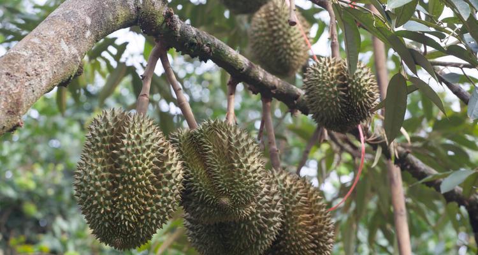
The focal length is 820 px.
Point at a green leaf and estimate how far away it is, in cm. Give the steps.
Position in the image: (395, 106)
Edge pixels: (391, 142), (399, 73)
Apparent size = sqrt((399 - 391)^2 + (142 - 73)^2) = 69 px
Physical size: about 12.4 cm
Distance = focal length * physical size / apparent size = 820 * 12.4 / 69 = 147.4 cm
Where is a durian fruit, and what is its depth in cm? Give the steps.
Position in the image: (127, 179)
Edge pixels: (124, 111), (128, 248)
Apparent size = sqrt((128 - 124)^2 + (248 - 111)^2) = 137 px
Physical size: about 23.4 cm
Distance = focal length * physical size / apparent size = 820 * 23.4 / 137 = 140.1 cm
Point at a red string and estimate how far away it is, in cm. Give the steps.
Position in the image: (359, 170)
Edge pixels: (336, 208), (361, 125)
Apparent size = sqrt((361 - 336)^2 + (208 - 125)^2) = 87 px
Physical size: about 18.8 cm
Distance = focal length * physical size / apparent size = 820 * 18.8 / 87 = 177.2 cm
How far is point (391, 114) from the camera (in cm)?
146.7
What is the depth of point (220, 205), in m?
1.439
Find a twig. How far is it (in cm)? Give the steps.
Position in the image: (177, 88)
Edge pixels: (158, 42), (193, 129)
Apparent size = sqrt((193 - 158)^2 + (129 - 42)^2) = 94 px
Physical size: about 18.0 cm
Distance = focal length * physical size / apparent size = 820 * 18.0 / 94 = 157.0 cm
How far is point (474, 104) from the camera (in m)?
1.437
